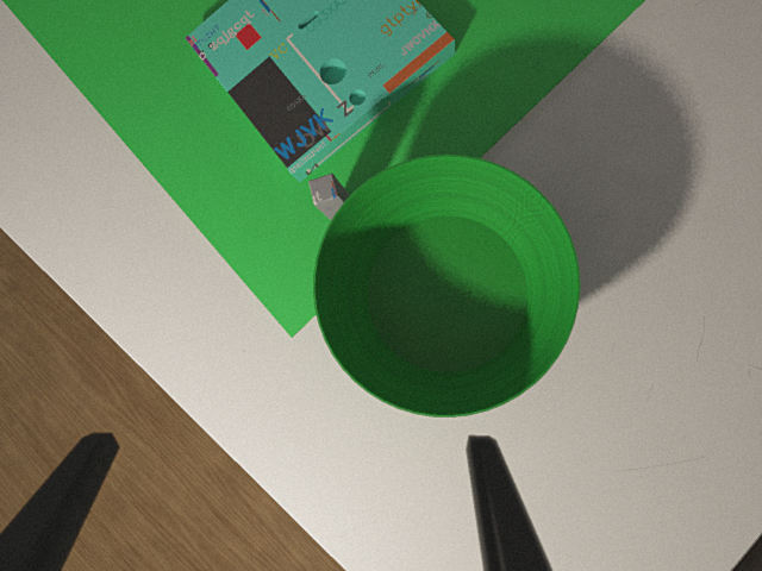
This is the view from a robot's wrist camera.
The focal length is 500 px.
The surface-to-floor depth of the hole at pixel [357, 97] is 0.2 in.
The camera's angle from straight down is 12 degrees.
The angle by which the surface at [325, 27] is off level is 0 degrees.
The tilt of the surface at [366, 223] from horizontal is 70 degrees.
